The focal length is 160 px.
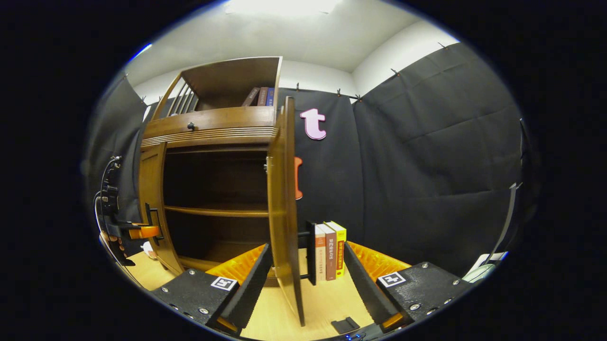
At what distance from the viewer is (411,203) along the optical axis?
0.715 metres

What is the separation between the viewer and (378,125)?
1.031 metres

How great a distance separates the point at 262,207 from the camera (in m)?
0.557

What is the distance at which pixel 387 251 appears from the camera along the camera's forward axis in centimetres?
80.1

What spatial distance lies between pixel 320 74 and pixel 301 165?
2.005 meters

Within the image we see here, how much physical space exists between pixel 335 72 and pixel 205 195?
9.127 feet

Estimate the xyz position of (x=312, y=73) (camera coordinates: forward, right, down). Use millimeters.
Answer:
(1936, 128, -1828)

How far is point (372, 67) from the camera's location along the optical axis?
1.577m

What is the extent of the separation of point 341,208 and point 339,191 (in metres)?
0.140

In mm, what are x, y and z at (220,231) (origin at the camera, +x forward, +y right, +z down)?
(747, -505, 393)

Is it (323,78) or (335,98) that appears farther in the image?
(323,78)

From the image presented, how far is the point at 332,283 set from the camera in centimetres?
48.4

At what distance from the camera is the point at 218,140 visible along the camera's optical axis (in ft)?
1.342

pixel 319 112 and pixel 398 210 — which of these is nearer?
pixel 398 210

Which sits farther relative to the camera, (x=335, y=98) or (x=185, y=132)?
(x=335, y=98)

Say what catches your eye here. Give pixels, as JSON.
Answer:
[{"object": "ceiling light", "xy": [280, 7]}]

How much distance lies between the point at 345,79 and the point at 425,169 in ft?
7.519

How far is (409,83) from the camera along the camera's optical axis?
0.656 m
